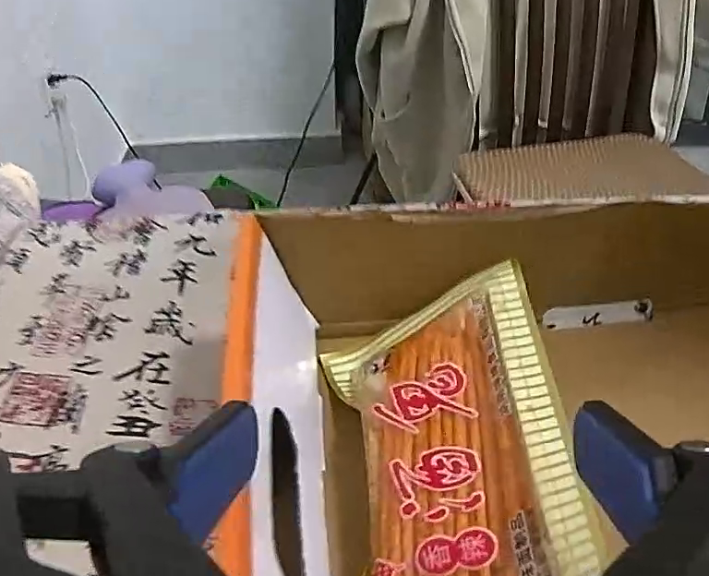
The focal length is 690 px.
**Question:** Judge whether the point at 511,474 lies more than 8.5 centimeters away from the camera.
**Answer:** Yes.

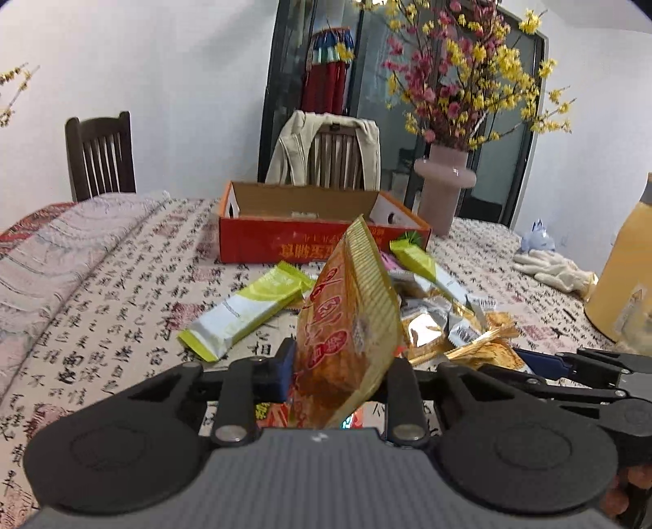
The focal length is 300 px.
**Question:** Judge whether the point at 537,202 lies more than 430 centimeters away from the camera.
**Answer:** No.

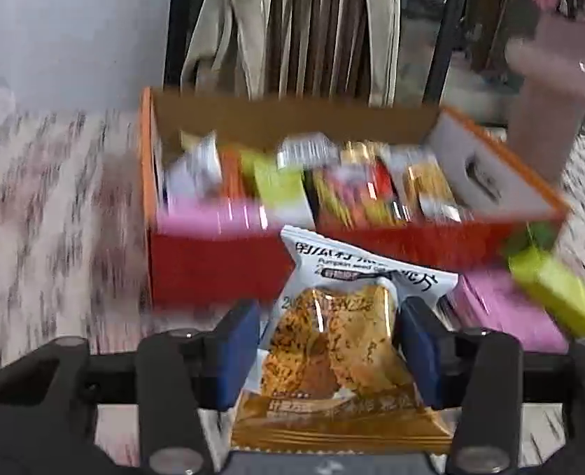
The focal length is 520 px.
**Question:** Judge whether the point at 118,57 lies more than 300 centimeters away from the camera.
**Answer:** No.

